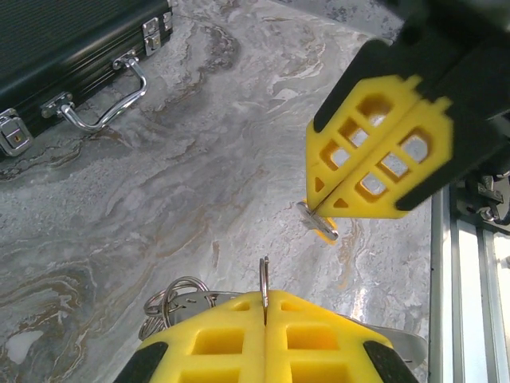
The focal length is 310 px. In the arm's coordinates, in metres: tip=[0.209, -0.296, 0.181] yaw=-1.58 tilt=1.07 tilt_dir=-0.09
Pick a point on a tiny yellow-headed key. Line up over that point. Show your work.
Tiny yellow-headed key: pixel (316, 223)
Going straight down, the gripper lands at: (228, 370)
Gap right in the image ~ 0.028 m
Gap up in the image ~ 0.044 m
Image right, in the arm's axes = (cos(yaw), sin(yaw)) = (cos(-1.58), sin(-1.58)) = (-0.009, -1.000)
Image up, in the arm's axes = (-sin(yaw), cos(yaw)) = (1.000, -0.009)
Move = gap right * image right + gap up * image up = 0.028 * (-0.009, -1.000) + 0.044 * (1.000, -0.009) = (0.044, -0.028) m
New position = tip + move = (0.209, -0.296) + (0.044, -0.028) = (0.253, -0.324) m
Distance to move = sqrt(0.044**2 + (-0.028)**2) = 0.052 m
Lined up before moving (within 0.02 m)? 0.052 >= 0.02, so no
